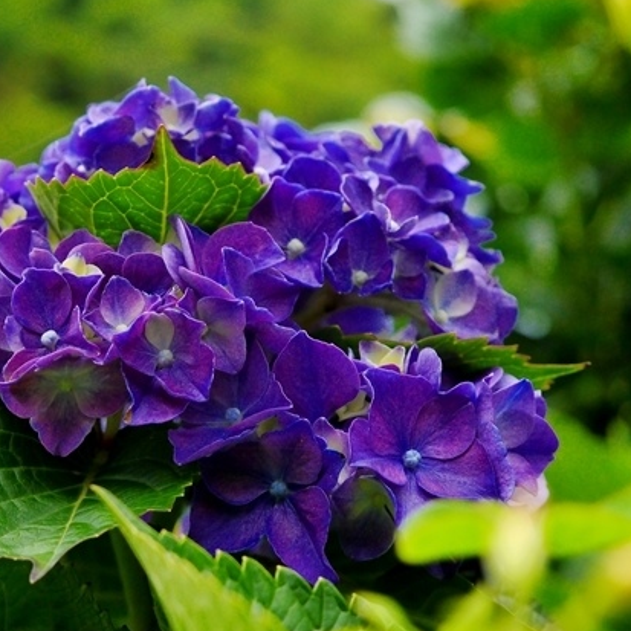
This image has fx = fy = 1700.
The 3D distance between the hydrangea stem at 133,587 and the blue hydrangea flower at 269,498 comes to 55 millimetres.
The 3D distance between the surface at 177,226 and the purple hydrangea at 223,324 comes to 30 millimetres.
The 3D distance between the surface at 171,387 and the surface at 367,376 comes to 44 millimetres.
